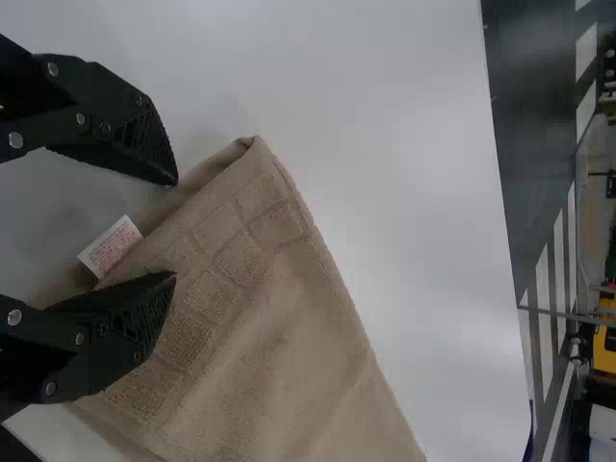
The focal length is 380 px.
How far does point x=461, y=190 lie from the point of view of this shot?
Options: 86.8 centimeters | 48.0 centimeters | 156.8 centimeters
48.0 centimeters
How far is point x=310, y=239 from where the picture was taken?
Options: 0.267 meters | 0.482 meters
0.267 meters
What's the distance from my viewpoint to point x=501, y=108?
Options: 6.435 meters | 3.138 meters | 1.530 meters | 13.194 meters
3.138 meters
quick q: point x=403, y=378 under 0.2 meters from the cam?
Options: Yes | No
No
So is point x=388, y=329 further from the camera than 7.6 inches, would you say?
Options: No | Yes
Yes
